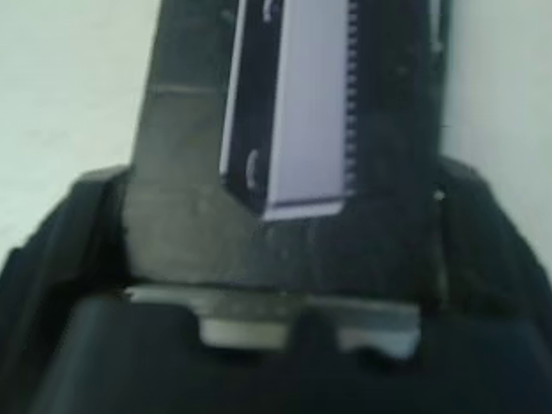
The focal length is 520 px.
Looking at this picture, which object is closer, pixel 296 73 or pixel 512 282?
pixel 512 282

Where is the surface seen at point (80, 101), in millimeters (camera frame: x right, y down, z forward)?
(-58, -31, 156)

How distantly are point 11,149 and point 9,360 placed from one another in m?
0.101

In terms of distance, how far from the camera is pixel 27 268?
0.080 meters

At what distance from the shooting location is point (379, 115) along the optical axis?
97mm

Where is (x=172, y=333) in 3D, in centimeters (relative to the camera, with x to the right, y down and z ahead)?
(-1.1, 1.3, 5.4)

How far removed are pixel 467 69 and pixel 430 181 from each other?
7.7 centimetres

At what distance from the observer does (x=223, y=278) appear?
0.086m

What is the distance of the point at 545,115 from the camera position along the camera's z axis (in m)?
0.146

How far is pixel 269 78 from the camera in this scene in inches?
3.94

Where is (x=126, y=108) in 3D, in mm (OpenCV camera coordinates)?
(-44, -29, 154)

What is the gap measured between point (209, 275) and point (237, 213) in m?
0.012

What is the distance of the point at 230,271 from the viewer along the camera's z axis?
8.6 centimetres

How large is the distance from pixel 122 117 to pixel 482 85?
4.11 inches

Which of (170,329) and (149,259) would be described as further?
(149,259)

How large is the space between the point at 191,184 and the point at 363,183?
30mm

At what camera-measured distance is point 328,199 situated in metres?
0.091

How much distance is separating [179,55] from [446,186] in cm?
5.7

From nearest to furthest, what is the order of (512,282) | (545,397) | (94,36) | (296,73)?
(545,397) → (512,282) → (296,73) → (94,36)

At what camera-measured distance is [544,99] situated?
0.148 m

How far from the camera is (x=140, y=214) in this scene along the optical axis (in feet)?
0.300

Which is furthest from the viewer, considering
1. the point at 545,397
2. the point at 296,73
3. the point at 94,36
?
the point at 94,36

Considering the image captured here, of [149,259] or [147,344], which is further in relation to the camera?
[149,259]
